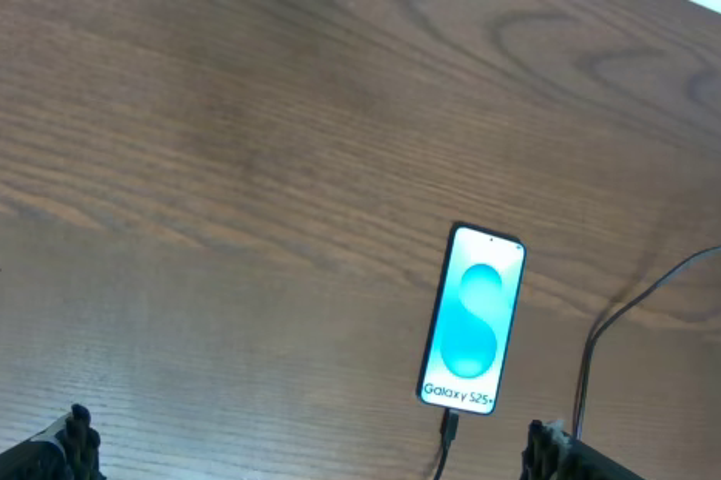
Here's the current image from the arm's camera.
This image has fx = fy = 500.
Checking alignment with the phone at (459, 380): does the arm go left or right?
From what I can see, right.
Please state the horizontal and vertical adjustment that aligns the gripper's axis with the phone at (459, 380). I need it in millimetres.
Move the gripper 126 mm to the right and 200 mm down.
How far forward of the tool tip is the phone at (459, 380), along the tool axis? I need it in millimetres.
284 mm or so.
